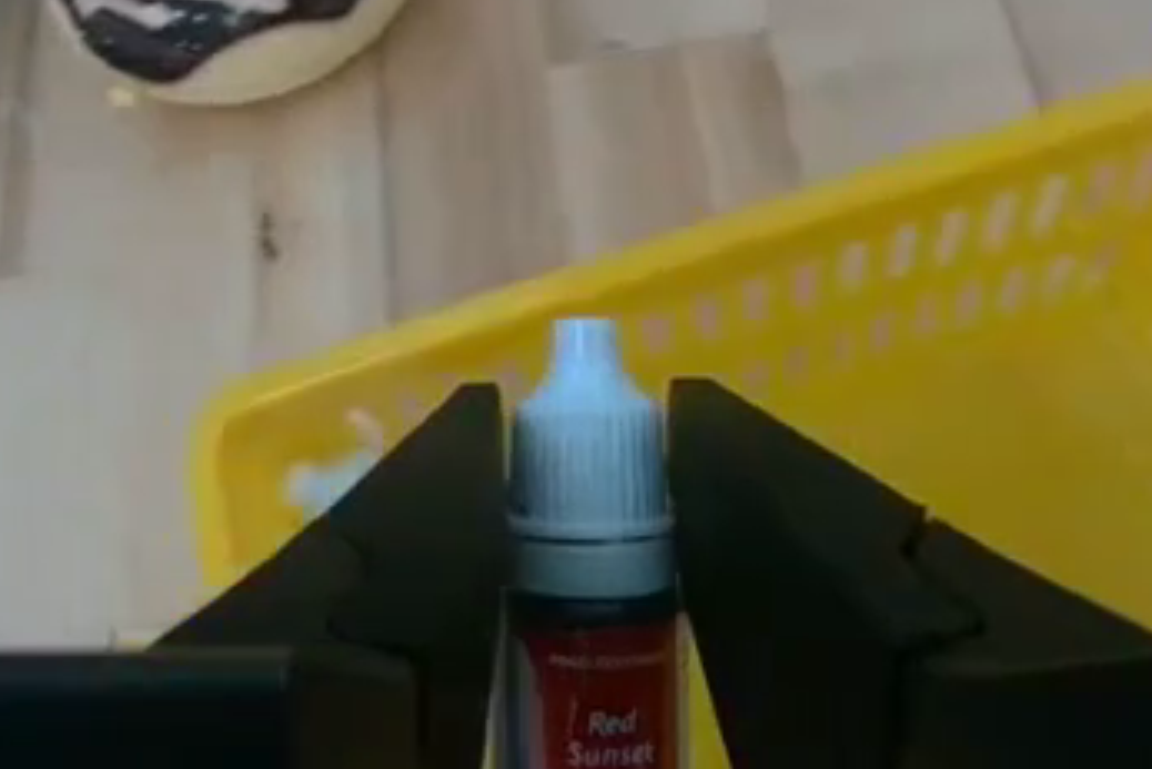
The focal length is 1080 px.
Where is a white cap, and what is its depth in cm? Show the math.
Position in the image: (590, 431)
Endpoints: (514, 431), (664, 431)
Size in the image = 664 − 514 = 150 px
True size ≈ 1.3 cm
Depth = focal length × true size / size in the image = 1080 × 1.3 / 150 = 9.4 cm
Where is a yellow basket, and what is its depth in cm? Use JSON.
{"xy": [1150, 321], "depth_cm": 17.2}
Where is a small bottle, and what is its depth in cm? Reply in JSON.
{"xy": [590, 730], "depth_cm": 9.0}
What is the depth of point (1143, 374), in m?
0.172
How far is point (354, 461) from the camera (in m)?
0.150
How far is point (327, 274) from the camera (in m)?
0.208
